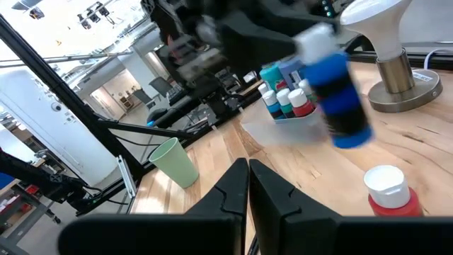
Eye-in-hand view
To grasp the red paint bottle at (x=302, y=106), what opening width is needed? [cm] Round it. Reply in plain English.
I'd say 3 cm.
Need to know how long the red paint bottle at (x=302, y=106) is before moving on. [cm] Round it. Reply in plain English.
I make the red paint bottle at (x=302, y=106) about 5 cm.
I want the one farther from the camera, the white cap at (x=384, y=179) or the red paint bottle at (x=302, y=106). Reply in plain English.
The red paint bottle is more distant.
